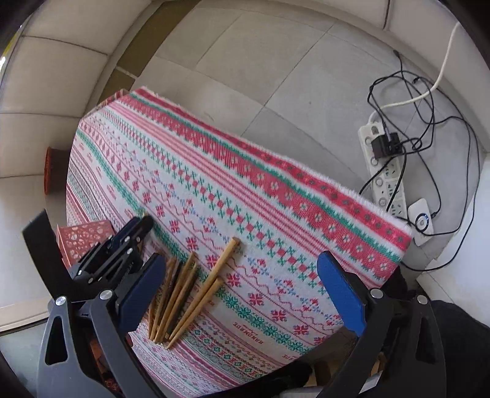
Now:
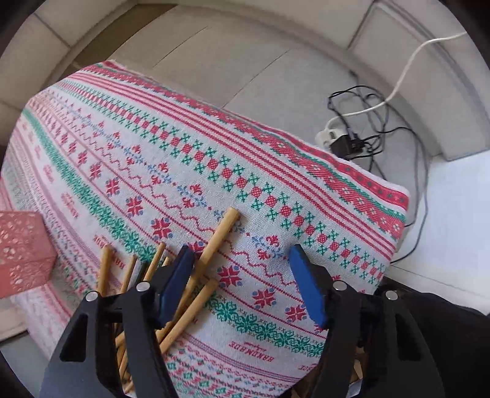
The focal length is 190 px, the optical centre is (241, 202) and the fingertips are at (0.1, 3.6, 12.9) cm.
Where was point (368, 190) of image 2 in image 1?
[363, 224]
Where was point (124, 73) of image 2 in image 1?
[155, 105]
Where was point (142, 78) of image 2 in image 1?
[170, 113]
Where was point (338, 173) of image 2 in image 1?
[331, 208]
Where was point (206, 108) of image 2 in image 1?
[217, 151]
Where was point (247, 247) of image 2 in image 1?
[245, 264]
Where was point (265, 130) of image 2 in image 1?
[267, 166]
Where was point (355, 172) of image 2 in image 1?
[354, 204]
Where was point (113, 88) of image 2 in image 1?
[147, 128]
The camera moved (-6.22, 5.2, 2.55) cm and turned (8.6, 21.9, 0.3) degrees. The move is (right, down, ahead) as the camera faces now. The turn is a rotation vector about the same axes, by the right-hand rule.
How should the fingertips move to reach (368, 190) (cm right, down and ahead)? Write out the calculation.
Match in image 1: (363, 224)
Lens distortion: large, but it mostly cancels out here
Without the rotation = (363, 224) rotated by (-8.6, -21.9, -0.3) degrees = (279, 248)
Disparity in x = 279 - 368 = -89 px
Pixels from centre = 279 - 241 = 38 px
Depth = (focal length × move right - pixels from centre × move ahead) / disparity = (190 × (-6.22) - 38 × 2.55) / (-89) = (-1181.8 - 96.9) / (-89) = -1278.7 / (-89) = 14.4 cm
Right of the camera ≈ 11.5 cm
Down from the camera ≈ -1.1 cm
Offset = (right, down, depth) - fingertips = (11.5, -1.1, 14.4) - (0.1, 3.6, 12.9) = (11.4, -4.7, 1.5) cm
Between the fingers? no
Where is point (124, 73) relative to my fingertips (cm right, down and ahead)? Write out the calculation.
Match in image 1: (155, 105)
Lens distortion: too large to triangulate
Estimated depth ≈ 15.8 cm
Right of the camera ≈ -14.4 cm
Down from the camera ≈ -16.0 cm
Offset = (right, down, depth) - fingertips = (-14.4, -16.0, 15.8) - (0.1, 3.6, 12.9) = (-14.5, -19.6, 2.9) cm
Between the fingers? no
